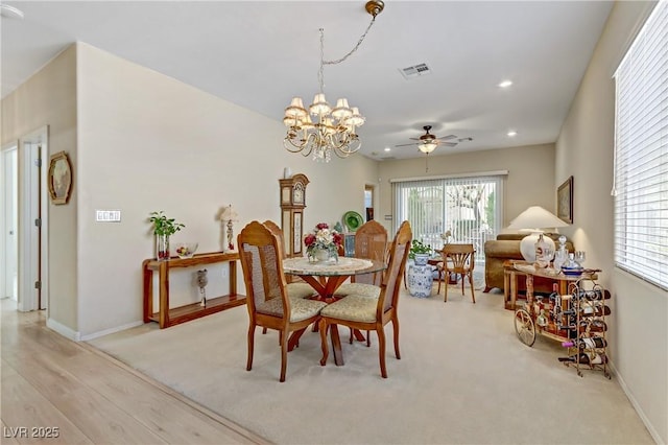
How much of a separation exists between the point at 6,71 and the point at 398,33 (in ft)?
13.8

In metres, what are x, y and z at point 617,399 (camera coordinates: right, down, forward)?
(1.78, 1.11, 1.99)

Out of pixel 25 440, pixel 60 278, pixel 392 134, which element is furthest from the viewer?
pixel 392 134

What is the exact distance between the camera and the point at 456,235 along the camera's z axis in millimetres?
7695

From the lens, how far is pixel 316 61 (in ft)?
10.6

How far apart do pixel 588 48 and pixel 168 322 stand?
193 inches

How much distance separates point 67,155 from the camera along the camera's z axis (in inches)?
120

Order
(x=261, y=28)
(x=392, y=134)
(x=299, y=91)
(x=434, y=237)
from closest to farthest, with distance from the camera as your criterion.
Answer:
1. (x=261, y=28)
2. (x=299, y=91)
3. (x=392, y=134)
4. (x=434, y=237)

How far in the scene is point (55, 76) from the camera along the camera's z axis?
10.5ft

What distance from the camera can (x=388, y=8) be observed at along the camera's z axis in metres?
2.41

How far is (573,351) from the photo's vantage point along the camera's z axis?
273 centimetres

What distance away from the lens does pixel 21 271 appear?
3801 millimetres

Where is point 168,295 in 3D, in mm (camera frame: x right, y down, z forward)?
(-1762, 773, 3367)

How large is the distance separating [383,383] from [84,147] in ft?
11.0

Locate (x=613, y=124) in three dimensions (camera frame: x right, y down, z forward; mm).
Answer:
(2160, -755, 2445)

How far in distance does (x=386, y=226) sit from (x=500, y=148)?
322 centimetres

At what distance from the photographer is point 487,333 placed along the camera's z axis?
318 cm

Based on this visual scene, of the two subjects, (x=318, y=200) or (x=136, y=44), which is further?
(x=318, y=200)

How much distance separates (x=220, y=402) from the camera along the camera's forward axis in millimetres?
1972

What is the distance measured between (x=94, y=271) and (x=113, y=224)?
482 millimetres

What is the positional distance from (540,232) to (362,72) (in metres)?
2.76

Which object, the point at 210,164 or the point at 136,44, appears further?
the point at 210,164
